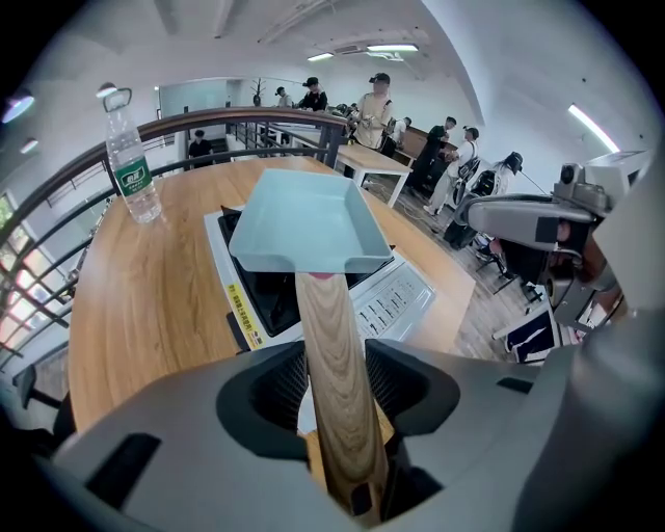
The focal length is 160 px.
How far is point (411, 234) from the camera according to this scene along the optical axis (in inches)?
18.70

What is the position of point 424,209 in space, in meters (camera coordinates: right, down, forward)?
(1.785, -1.067, 2.707)

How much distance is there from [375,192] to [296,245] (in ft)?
9.376

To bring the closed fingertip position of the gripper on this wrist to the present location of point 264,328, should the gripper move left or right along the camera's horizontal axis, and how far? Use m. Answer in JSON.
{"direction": "left", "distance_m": 0.074}

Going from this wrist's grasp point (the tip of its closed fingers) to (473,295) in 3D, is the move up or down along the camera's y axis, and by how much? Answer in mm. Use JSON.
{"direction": "down", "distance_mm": 323}

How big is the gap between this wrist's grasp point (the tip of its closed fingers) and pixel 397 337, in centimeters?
8.9

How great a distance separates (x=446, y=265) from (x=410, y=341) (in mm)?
297

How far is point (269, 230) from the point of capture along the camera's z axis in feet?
0.544

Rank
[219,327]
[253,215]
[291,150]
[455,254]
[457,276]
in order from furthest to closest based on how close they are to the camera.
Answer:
[455,254] > [291,150] > [457,276] > [219,327] > [253,215]

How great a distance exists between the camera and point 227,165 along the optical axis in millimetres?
531

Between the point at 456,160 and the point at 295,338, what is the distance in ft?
10.545

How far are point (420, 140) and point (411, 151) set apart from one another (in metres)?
0.336

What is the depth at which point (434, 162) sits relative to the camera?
2.730 m

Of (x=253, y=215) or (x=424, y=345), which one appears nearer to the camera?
(x=253, y=215)

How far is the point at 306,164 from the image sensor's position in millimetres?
673

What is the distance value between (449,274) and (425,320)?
0.670 ft

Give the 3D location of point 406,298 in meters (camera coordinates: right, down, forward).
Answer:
(0.099, 0.046, 0.196)

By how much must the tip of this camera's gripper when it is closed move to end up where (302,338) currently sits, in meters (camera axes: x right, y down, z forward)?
(-0.036, 0.017, 0.031)

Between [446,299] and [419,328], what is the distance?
0.131 meters

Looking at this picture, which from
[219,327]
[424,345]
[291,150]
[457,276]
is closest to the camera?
[219,327]

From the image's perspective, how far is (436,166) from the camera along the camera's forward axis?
108.49 inches

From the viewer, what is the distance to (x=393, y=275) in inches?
8.53

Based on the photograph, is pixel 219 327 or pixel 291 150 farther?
pixel 291 150

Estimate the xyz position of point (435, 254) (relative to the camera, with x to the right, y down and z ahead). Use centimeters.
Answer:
(32.3, -3.2, 43.9)

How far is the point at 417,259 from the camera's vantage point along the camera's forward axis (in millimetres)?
396

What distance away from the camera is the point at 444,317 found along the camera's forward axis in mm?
291

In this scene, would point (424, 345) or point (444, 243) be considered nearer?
point (424, 345)
